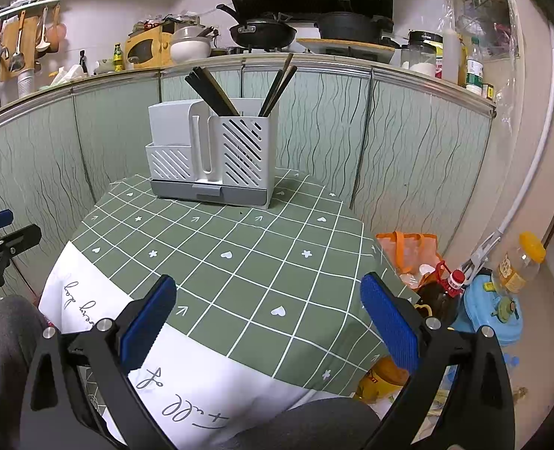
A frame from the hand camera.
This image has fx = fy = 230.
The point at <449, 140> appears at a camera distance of 53.0cm.
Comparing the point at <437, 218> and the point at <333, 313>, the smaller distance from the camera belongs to the point at <333, 313>.
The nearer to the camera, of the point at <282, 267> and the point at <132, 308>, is the point at <132, 308>.
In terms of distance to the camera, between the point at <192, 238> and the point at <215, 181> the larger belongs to the point at <215, 181>.
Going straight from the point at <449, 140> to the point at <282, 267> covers 66.7cm.
